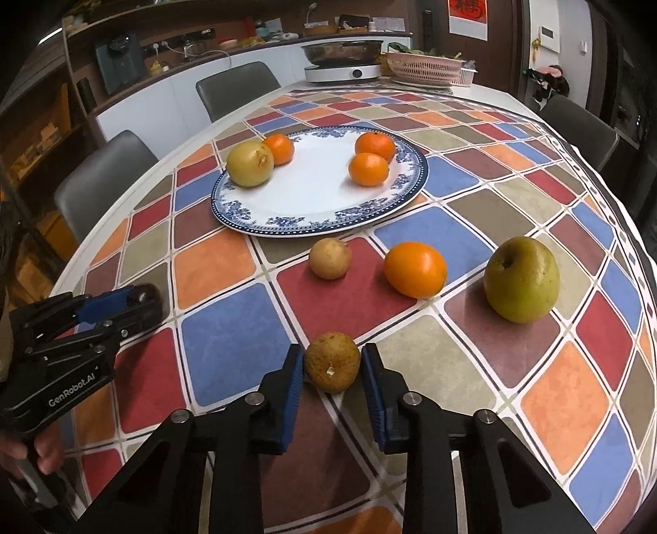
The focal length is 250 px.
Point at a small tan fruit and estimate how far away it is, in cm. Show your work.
Pixel: (329, 260)
Edge pixels: (309, 254), (350, 264)
Span in pixels = √((350 - 309)² + (264 - 254)²) = 42 px
Real span ≈ 2.5 cm
Distance = focal length · real span / span in pixels = 250 · 2.5 / 42 = 14.9 cm
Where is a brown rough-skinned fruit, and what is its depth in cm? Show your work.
Pixel: (331, 362)
Edge pixels: (316, 338), (350, 385)
Span in pixels = √((350 - 316)² + (385 - 338)²) = 58 px
Real span ≈ 2.7 cm
Distance = focal length · real span / span in pixels = 250 · 2.7 / 58 = 11.6 cm
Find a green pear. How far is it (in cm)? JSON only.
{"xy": [521, 275], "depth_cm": 10.3}
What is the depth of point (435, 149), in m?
0.263
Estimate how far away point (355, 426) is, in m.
0.108
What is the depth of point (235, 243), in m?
0.195
